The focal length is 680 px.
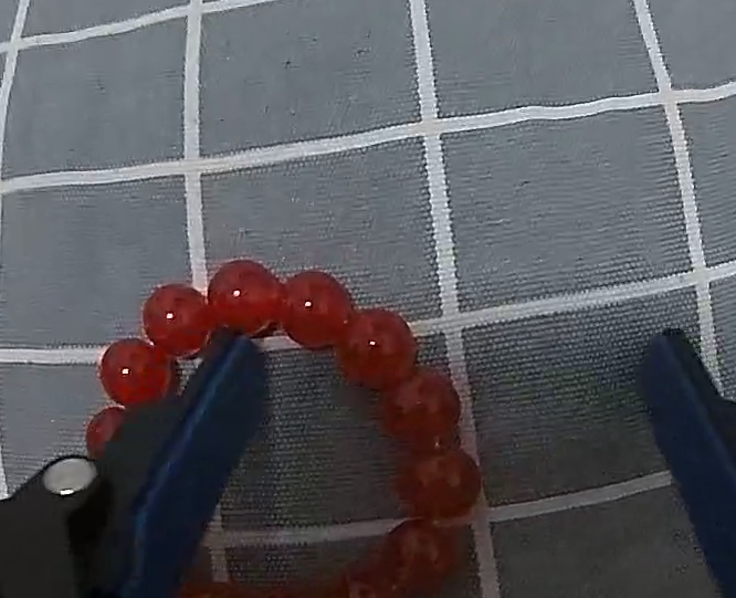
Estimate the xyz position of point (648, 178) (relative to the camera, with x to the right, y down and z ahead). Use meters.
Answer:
(0.053, -0.022, 0.121)

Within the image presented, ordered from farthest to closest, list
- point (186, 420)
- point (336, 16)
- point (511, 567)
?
point (336, 16) → point (511, 567) → point (186, 420)

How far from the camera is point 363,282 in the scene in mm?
125

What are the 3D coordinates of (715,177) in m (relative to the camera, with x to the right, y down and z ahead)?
(0.067, -0.022, 0.119)

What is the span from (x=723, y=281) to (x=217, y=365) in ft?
0.298

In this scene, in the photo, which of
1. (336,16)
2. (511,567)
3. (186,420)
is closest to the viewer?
(186,420)

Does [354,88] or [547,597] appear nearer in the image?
[547,597]

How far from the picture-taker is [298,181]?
0.129 metres

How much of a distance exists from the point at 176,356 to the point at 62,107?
63 mm

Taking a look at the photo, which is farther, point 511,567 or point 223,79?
point 223,79

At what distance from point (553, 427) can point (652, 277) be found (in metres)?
0.033

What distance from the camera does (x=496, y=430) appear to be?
117 millimetres

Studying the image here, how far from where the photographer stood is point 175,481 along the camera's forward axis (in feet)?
0.275

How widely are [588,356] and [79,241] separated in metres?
0.103

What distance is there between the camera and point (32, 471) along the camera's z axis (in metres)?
0.126

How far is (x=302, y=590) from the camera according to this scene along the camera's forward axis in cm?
11.5

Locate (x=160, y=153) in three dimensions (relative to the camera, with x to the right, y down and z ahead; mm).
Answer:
(-43, -28, 134)

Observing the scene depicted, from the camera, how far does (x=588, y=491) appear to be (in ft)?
0.371

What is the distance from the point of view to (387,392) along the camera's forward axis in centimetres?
11.9

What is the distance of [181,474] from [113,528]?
1.3 centimetres

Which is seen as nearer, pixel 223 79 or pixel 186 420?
pixel 186 420

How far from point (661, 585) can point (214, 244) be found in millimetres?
104

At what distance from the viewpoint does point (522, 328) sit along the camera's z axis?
0.393ft
